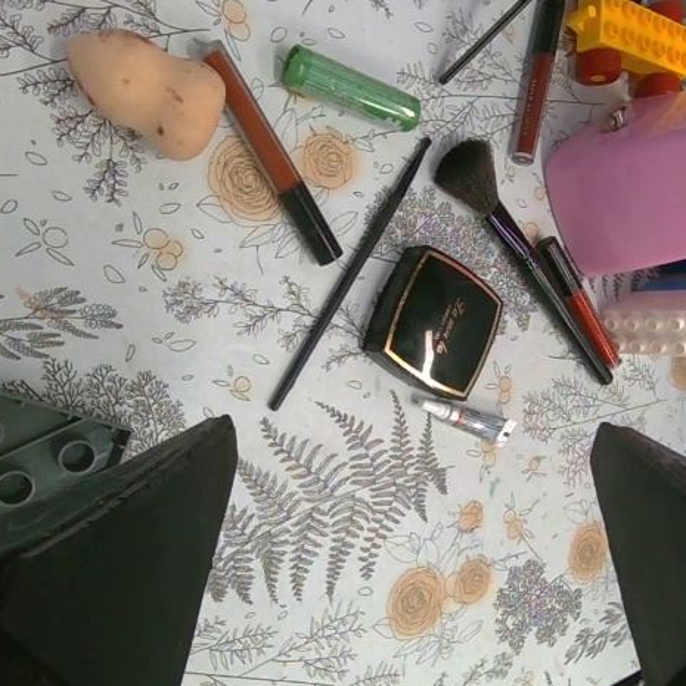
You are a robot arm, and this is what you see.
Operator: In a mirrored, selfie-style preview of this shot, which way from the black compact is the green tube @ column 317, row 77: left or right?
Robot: right
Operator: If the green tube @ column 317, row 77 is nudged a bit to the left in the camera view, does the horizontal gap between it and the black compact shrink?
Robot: no
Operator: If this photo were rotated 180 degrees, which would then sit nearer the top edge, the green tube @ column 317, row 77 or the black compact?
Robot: the black compact
